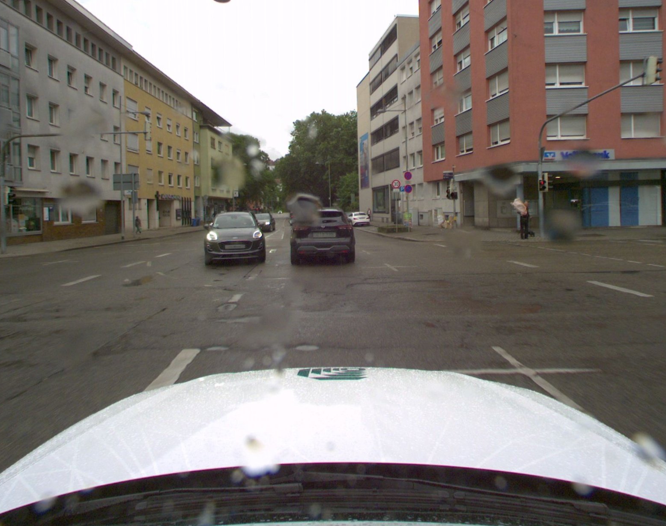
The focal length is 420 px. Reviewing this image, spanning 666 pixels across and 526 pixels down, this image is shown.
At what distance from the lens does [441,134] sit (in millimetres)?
29749

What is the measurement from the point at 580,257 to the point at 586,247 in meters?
3.52

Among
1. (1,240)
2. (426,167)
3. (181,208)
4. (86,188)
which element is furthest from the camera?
(181,208)

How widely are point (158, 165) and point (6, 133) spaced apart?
19359mm

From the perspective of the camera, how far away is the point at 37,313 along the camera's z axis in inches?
256

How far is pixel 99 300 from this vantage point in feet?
24.2

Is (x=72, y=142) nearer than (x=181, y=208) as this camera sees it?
Yes

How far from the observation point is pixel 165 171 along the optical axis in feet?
139

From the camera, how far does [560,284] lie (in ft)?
26.2

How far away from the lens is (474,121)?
25.3 m

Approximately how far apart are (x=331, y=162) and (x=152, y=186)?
40626 millimetres

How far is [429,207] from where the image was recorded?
3362cm

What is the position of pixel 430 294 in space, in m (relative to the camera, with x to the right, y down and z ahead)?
(1.69, 0.52, 7.42)

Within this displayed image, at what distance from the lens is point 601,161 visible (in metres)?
20.5

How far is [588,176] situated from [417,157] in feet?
50.4

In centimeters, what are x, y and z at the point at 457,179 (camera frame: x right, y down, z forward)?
(829, -556, 2748)

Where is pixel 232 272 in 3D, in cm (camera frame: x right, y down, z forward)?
(-246, 19, 1016)

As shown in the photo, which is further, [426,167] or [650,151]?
[426,167]

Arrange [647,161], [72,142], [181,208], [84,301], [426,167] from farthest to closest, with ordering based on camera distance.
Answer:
[181,208]
[426,167]
[72,142]
[647,161]
[84,301]

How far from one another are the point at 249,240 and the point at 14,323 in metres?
6.47

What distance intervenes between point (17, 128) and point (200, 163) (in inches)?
1281

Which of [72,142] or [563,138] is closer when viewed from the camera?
[563,138]

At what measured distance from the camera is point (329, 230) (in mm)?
10839
